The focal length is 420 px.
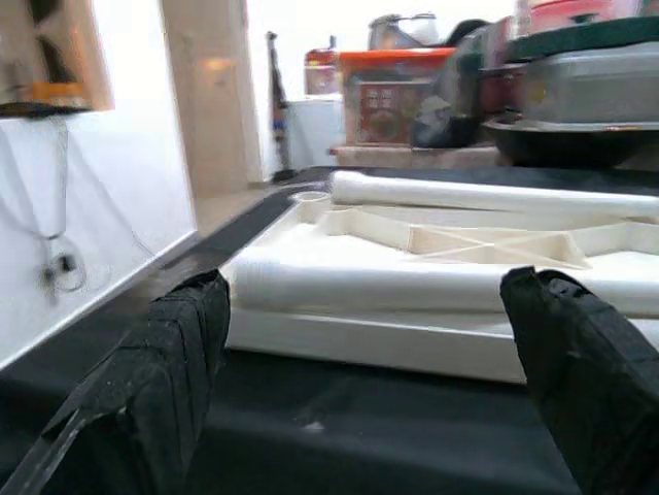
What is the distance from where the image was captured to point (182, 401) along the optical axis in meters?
0.07

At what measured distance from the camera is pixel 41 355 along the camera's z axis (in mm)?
326

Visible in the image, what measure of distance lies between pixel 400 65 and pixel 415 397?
3.774 feet

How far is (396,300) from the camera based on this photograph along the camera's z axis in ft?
0.91

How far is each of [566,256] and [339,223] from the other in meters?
0.27

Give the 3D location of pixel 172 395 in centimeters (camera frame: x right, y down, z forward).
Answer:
(-2.6, 2.6, 6.9)

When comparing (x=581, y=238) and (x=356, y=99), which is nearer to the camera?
(x=581, y=238)

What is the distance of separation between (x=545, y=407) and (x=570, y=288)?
0.081ft

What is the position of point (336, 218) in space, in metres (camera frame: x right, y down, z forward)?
(0.012, -0.030, 0.559)

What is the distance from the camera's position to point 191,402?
0.250ft

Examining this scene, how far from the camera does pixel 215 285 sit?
0.10 meters

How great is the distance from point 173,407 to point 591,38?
105.5 cm

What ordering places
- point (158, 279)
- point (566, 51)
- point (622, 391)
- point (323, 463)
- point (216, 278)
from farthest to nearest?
1. point (566, 51)
2. point (158, 279)
3. point (323, 463)
4. point (216, 278)
5. point (622, 391)

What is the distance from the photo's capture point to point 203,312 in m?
0.09

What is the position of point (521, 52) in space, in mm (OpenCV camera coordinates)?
(448, -432, 945)

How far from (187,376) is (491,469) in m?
0.20

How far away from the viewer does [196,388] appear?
79 millimetres

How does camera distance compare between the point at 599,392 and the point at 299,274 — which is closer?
the point at 599,392

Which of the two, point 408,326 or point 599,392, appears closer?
point 599,392

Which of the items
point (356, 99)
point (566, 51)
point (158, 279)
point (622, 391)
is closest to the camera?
point (622, 391)

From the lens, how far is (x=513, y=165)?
1010 mm

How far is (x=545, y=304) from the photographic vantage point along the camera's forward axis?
8.2cm

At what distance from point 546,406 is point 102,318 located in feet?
1.27
